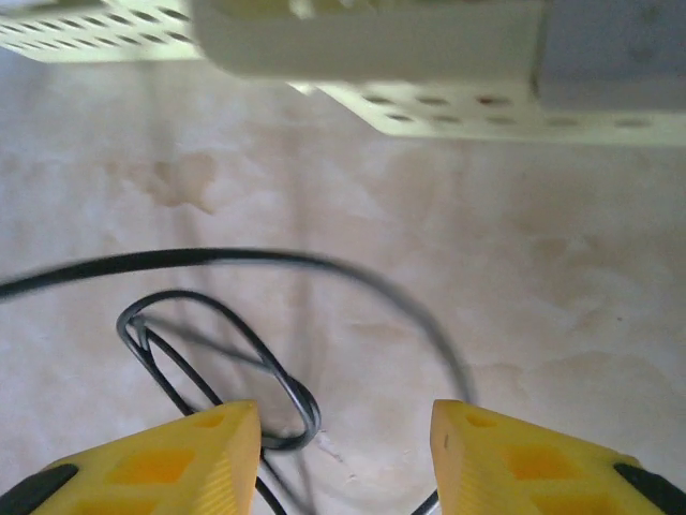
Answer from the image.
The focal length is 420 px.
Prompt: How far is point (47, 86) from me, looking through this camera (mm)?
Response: 243

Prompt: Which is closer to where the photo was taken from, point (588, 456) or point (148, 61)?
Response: point (588, 456)

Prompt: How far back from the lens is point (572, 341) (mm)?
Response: 122

